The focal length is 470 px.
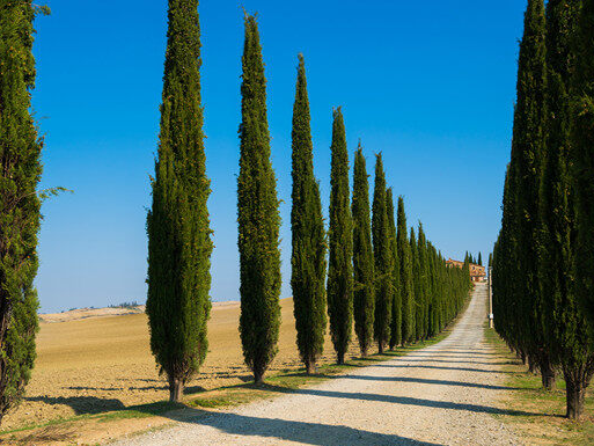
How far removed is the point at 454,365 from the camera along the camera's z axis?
68.4 feet

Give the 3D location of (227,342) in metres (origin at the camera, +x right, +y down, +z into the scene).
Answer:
(-6.33, 10.88, 42.54)

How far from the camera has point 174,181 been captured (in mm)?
11519

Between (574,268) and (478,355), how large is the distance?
73.1ft

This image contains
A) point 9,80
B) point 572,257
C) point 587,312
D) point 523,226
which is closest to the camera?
point 587,312

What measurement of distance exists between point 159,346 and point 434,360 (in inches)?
629

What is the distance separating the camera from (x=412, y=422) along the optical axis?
933cm

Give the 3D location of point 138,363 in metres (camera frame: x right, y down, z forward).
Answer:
(-9.25, 8.17, 27.23)

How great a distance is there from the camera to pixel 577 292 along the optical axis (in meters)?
6.58

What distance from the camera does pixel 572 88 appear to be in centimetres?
720

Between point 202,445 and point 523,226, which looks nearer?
point 202,445

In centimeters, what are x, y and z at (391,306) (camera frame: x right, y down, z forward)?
(609, 534, 2984)

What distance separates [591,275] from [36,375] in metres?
23.6

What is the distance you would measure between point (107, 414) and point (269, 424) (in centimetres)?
339

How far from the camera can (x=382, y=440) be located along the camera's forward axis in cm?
785

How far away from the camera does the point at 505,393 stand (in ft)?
43.3

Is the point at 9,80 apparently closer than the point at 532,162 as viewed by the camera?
Yes

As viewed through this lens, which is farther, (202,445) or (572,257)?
(572,257)

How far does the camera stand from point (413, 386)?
14320 millimetres

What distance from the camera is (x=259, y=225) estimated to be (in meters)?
15.2

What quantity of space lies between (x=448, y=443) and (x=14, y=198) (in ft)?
28.0

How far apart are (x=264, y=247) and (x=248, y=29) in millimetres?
7641

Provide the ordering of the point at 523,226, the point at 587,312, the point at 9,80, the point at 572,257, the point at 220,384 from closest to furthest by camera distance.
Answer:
the point at 587,312
the point at 9,80
the point at 572,257
the point at 523,226
the point at 220,384
